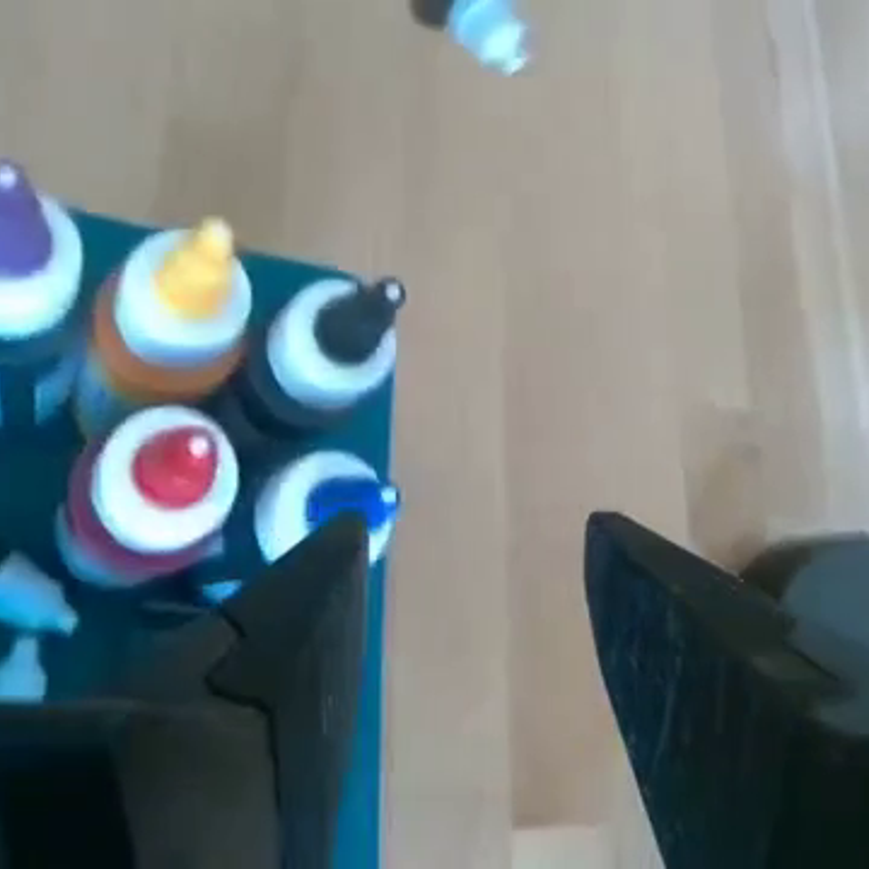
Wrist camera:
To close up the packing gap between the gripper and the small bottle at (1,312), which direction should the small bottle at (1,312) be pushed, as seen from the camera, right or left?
right
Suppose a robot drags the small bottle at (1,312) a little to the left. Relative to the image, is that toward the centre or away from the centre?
away from the centre
